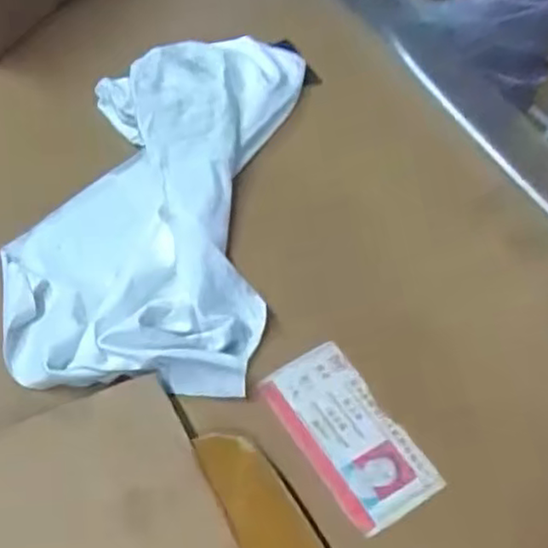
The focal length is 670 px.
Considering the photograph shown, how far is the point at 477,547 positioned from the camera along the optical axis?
0.354 m

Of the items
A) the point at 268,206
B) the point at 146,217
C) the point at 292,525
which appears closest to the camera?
the point at 292,525

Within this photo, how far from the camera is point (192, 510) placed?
327mm

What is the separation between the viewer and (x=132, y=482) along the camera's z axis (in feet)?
1.091

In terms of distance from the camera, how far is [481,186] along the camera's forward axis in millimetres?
480

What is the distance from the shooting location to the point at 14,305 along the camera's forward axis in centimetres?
37.5

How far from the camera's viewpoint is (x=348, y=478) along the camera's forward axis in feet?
1.192

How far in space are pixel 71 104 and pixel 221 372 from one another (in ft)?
0.836

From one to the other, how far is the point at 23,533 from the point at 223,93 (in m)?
0.306

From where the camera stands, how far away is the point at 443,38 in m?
1.426

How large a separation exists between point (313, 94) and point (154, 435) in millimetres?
300

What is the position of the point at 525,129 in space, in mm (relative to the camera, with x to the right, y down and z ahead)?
(504, -302, 1472)

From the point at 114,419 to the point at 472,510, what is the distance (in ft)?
0.598

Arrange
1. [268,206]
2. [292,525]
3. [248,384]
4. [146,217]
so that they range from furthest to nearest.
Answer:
[268,206] → [146,217] → [248,384] → [292,525]

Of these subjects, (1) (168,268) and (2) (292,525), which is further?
(1) (168,268)

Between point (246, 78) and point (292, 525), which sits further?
point (246, 78)

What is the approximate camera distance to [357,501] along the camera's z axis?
0.359 m

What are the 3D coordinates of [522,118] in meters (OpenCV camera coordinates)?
(0.498, -0.325, 1.471)

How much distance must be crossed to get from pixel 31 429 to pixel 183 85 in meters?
0.250

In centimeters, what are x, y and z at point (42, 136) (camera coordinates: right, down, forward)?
(-17.9, -10.7, 49.3)

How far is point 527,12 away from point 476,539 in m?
1.300

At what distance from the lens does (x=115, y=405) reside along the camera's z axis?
0.349m

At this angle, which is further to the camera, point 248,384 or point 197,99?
point 197,99
